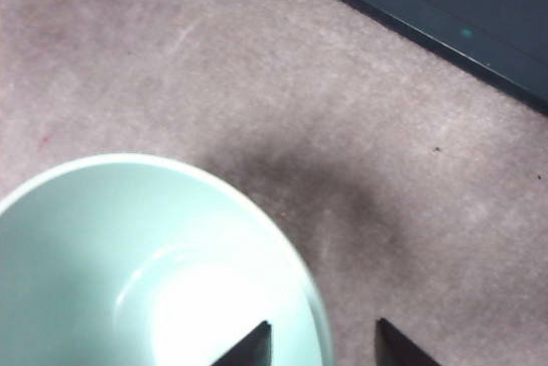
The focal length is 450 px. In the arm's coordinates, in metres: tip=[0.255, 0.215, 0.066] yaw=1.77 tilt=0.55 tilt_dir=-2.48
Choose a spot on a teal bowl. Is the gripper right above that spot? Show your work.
Teal bowl: pixel (137, 265)
Spot straight below the gripper: (325, 335)
Error right in the picture ≈ -0.078 m
Error up in the picture ≈ 0.019 m
Picture right, in the arm's axes = (cos(yaw), sin(yaw)) = (cos(1.77), sin(1.77)) = (-0.198, 0.980)
Picture up, in the arm's axes = (-sin(yaw), cos(yaw)) = (-0.980, -0.198)
Move = error right * picture right + error up * picture up = -0.078 * (-0.198, 0.980) + 0.019 * (-0.980, -0.198) = (-0.003, -0.080) m
Target = tip + move = (0.255, 0.215) + (-0.003, -0.080) = (0.252, 0.135) m
Length of the move = sqrt((-0.003)^2 + (-0.080)^2) = 0.080 m
Lined up (within 0.02 m)? 0.080 >= 0.02, so no
